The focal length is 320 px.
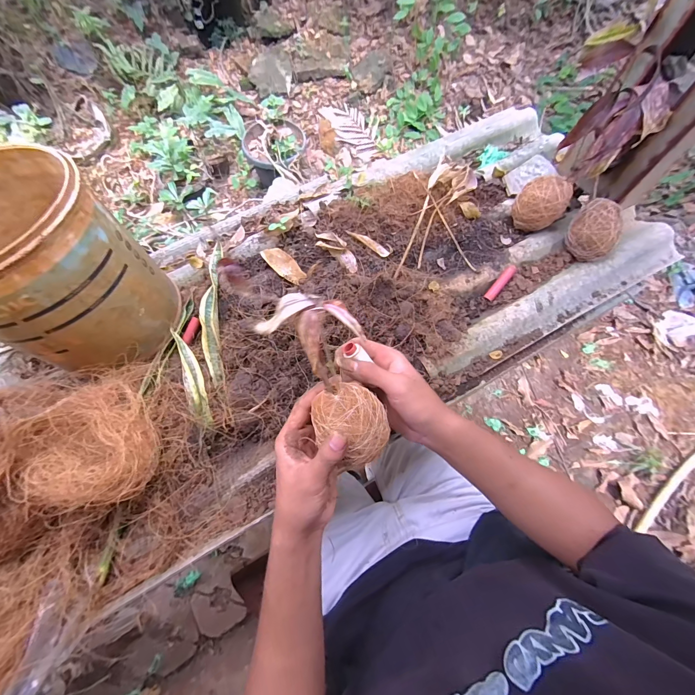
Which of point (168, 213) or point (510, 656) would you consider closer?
point (510, 656)

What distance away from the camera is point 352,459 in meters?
0.266

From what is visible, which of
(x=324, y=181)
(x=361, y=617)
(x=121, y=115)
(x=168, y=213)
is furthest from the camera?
(x=121, y=115)

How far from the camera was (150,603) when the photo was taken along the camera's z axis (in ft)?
2.922

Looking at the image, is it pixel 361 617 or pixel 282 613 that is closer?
pixel 282 613

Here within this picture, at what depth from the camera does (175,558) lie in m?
0.336

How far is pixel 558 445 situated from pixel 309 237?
1023 mm

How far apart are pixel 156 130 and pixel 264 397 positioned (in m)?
1.838

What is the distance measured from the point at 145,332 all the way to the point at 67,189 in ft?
0.537

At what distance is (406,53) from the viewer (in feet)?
6.879

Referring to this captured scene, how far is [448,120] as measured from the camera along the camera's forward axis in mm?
1981

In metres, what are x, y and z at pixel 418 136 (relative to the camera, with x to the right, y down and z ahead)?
(0.418, -1.245, 1.899)

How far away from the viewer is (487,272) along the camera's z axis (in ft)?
1.474

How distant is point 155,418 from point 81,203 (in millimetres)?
225

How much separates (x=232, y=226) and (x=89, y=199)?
0.224 m

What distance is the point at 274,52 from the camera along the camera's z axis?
206.4 centimetres

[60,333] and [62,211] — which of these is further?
[60,333]

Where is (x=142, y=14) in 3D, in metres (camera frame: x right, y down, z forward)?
(-1.205, -1.961, 1.891)

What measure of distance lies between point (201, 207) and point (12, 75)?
1.478 m

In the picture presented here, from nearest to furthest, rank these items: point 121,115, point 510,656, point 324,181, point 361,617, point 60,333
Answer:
1. point 510,656
2. point 60,333
3. point 361,617
4. point 324,181
5. point 121,115

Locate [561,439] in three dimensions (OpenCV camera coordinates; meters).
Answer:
(0.685, 0.294, 1.029)

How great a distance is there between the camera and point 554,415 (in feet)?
3.482

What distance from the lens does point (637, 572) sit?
27.2cm
